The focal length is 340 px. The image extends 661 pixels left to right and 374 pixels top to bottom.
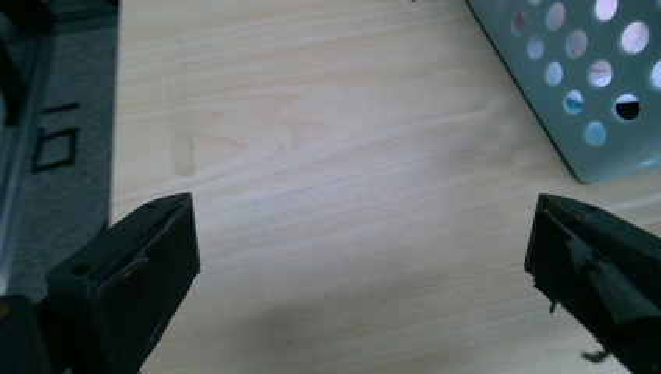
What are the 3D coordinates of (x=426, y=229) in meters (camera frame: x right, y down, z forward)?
(0.039, 0.017, 0.137)

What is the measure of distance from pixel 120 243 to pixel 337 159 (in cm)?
10.0

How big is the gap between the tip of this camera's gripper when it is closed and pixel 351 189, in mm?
33

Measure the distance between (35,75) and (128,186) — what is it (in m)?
1.209

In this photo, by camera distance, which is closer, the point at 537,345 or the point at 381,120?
the point at 537,345

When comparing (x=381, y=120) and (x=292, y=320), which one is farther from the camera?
(x=381, y=120)

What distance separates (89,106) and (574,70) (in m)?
1.158

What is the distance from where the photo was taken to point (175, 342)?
12.3 cm

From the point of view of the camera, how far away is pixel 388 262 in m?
0.132

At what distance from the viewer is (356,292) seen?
12.8 cm

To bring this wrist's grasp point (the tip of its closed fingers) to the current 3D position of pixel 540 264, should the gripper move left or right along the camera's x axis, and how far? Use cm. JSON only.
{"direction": "right", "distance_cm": 4.2}

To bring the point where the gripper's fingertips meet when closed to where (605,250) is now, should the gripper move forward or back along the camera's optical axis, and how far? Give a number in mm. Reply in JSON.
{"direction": "back", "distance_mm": 47}

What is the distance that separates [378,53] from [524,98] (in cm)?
7.5

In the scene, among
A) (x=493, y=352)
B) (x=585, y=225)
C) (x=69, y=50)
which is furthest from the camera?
(x=69, y=50)

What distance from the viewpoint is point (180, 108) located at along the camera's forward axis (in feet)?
0.542

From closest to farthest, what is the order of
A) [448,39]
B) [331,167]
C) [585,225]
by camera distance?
1. [585,225]
2. [331,167]
3. [448,39]

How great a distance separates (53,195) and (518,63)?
3.435ft

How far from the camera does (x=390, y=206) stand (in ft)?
0.465

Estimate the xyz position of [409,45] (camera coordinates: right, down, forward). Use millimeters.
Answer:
(41, -75, 178)

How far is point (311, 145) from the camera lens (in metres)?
0.155

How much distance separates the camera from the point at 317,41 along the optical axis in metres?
0.181

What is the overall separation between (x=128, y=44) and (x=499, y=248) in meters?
0.211

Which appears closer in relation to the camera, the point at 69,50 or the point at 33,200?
the point at 33,200

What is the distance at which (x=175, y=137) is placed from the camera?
0.520ft

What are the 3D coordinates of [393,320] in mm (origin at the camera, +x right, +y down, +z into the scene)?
(23, 49, 124)

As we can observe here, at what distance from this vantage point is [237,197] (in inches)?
5.72

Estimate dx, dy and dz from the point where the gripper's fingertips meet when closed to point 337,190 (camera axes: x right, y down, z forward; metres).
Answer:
(-0.007, -0.006, 0.032)
